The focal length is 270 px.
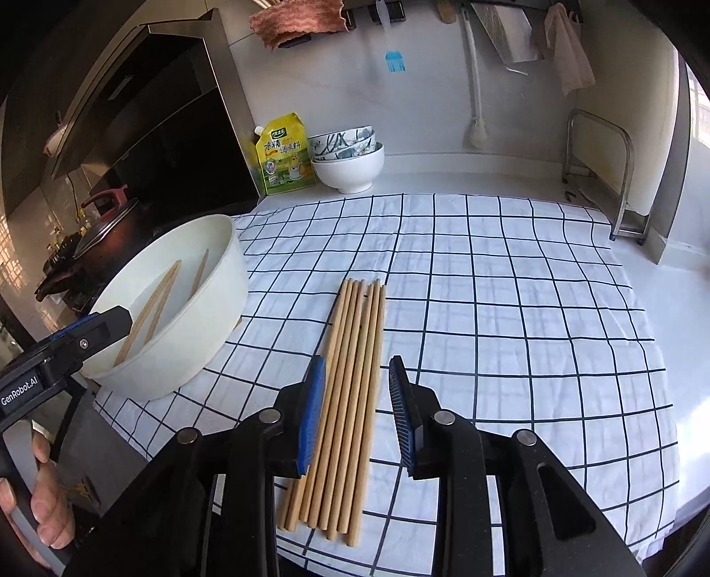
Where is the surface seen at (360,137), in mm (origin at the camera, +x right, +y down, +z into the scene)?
(7, -271, 390)

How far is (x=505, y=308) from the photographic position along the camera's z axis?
0.769 ft

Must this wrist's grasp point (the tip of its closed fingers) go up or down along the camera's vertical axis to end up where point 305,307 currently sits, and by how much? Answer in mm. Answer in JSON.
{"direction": "up", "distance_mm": 31}

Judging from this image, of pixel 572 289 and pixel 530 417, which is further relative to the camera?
pixel 572 289

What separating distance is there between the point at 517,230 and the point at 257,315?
0.34m

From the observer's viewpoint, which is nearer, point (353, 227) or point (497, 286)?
point (497, 286)

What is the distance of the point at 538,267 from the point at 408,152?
36.4 cm

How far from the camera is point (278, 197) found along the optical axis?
0.56 m

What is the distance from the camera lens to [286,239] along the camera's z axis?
402 millimetres

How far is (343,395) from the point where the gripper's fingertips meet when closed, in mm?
83

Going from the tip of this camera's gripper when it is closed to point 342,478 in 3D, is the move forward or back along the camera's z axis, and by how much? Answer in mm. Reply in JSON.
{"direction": "forward", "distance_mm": 29}

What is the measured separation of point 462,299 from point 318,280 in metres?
0.16

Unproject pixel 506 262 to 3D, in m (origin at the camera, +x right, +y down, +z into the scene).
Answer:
(0.171, -0.046, 0.276)

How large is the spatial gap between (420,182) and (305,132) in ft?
0.89

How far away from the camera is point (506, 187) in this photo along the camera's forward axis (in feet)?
1.34

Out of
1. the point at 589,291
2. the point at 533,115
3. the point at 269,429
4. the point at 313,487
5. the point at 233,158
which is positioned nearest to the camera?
the point at 269,429

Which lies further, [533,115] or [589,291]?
[533,115]

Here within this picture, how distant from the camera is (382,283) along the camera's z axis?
29.2 cm

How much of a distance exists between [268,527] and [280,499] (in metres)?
0.15

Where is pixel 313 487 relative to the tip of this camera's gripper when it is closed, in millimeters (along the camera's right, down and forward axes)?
(-31, 91, 27)

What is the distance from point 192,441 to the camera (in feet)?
0.20

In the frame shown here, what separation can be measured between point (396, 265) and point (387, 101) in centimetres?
36.2

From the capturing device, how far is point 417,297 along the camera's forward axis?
267mm

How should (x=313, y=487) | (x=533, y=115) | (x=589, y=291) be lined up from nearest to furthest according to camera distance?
(x=313, y=487)
(x=589, y=291)
(x=533, y=115)

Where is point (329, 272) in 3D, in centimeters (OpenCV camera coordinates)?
(-3.2, -3.6, 32.3)

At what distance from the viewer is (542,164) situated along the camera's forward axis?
0.40m

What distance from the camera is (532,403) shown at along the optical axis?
0.547 feet
